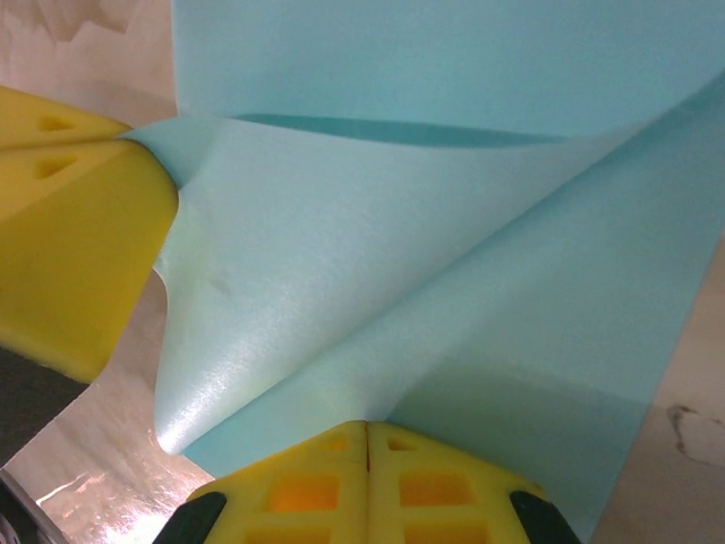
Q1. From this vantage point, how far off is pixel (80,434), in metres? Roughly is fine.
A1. That's 0.20 m.

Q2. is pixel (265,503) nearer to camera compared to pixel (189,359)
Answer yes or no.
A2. yes

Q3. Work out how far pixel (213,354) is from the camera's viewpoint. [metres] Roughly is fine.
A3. 0.11 m or so.

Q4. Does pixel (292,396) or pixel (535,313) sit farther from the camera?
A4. It's pixel (292,396).

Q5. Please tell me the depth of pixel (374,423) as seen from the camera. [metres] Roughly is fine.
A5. Roughly 0.09 m from the viewpoint.

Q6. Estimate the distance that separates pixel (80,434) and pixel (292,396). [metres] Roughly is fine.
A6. About 0.15 m.

